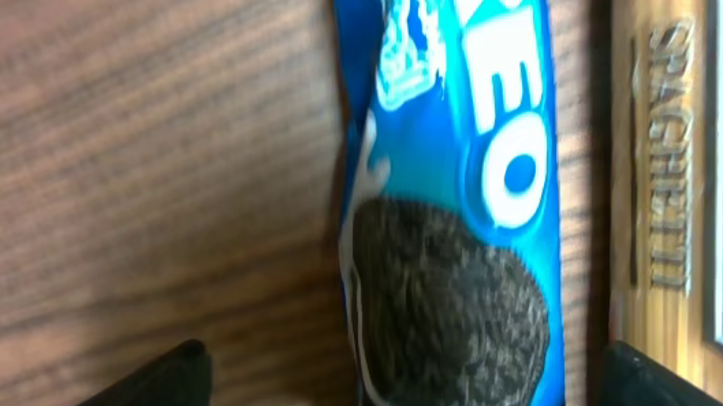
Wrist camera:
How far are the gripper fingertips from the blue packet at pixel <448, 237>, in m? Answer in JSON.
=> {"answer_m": 0.039}
